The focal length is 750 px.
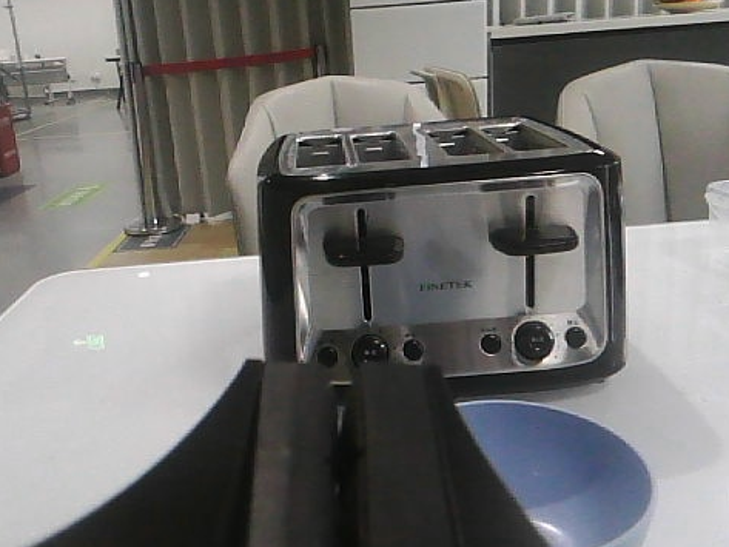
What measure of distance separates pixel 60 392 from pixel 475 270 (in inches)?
13.71

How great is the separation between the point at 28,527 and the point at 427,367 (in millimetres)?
412

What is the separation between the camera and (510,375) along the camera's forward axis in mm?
537

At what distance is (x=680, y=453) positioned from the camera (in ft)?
1.57

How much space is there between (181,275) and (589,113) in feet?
2.70

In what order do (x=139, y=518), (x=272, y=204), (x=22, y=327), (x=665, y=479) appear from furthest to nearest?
1. (x=22, y=327)
2. (x=272, y=204)
3. (x=665, y=479)
4. (x=139, y=518)

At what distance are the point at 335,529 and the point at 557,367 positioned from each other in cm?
47.6

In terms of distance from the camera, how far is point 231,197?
4.644 ft

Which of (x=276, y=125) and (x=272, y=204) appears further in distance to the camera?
(x=276, y=125)

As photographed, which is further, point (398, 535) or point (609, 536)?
point (609, 536)

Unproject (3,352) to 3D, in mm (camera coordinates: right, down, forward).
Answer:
(-332, 72, 694)

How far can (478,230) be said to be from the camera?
0.52 m

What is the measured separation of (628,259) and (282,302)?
46.5 cm

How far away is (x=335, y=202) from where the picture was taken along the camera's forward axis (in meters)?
0.50

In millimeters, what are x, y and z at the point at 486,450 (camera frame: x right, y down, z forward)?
(68, 100, 433)

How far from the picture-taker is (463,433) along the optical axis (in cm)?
9.8

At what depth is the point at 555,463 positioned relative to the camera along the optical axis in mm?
425

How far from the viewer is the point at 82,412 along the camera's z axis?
0.58 metres

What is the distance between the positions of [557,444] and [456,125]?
34.9 cm

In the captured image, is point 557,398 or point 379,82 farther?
point 379,82

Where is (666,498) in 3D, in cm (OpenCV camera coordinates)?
(17.0, 12.6, 43.8)

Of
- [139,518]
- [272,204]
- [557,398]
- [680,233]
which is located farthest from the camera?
[680,233]

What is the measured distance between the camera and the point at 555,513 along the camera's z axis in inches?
16.29
